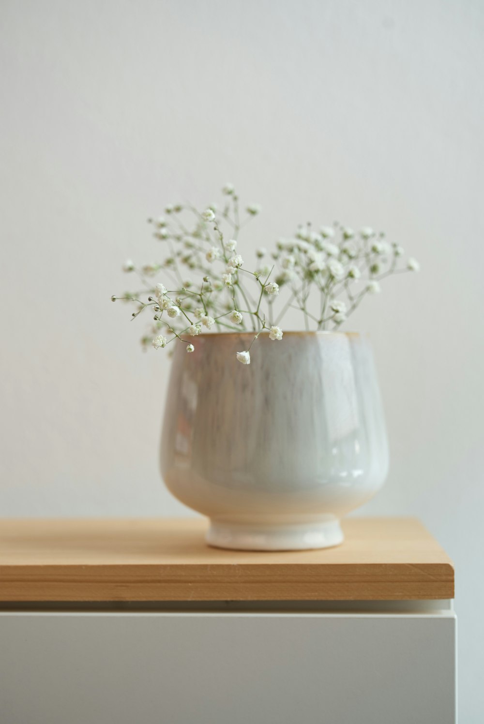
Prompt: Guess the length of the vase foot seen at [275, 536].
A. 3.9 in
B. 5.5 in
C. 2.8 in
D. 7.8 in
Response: C.

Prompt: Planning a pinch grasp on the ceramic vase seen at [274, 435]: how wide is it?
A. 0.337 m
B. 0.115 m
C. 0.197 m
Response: B.

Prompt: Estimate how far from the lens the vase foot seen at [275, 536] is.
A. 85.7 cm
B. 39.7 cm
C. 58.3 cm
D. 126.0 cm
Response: C.

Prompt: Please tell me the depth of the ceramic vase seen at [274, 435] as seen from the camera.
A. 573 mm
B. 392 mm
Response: A.

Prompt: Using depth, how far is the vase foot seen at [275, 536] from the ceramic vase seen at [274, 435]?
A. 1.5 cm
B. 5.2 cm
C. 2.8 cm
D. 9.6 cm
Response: B.

